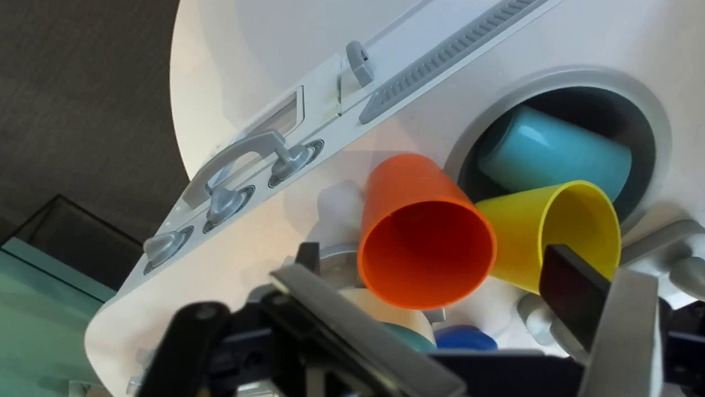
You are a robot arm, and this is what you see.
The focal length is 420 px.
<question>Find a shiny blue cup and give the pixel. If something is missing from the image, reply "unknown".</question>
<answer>(556, 152)</answer>
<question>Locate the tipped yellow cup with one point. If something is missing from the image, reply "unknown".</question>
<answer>(516, 231)</answer>
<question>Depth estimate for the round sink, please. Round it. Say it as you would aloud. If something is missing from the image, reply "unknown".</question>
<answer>twenty-six centimetres</answer>
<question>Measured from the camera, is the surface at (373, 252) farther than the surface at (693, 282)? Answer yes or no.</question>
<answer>no</answer>
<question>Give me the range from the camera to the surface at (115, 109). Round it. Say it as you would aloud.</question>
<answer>one hundred forty-two centimetres</answer>
